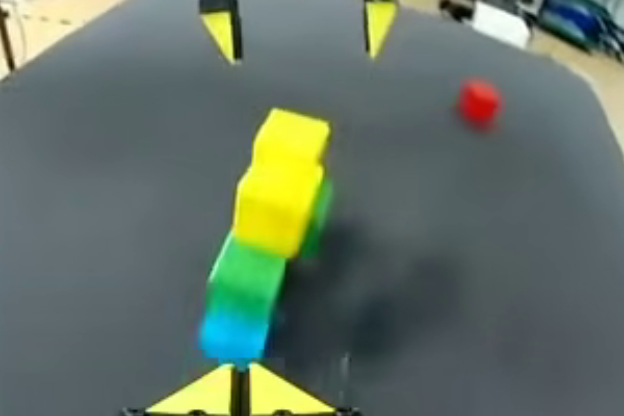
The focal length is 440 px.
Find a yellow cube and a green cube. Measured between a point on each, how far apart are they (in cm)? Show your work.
Yellow cube: pixel (277, 192), depth ≈ 18.1 cm
Green cube: pixel (246, 281), depth ≈ 18.7 cm
Offset across the image ≈ 4.0 cm
Depth offset = 18.7 - 18.1 = 0.6 cm
Total distance = √(offset across the image² + depth offset²) = √(4.0² + 0.6²) = 4.0 cm
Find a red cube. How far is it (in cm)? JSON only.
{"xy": [481, 100], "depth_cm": 37.4}
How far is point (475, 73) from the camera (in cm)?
46.0
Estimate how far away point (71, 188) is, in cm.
29.8
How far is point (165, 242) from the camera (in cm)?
27.1
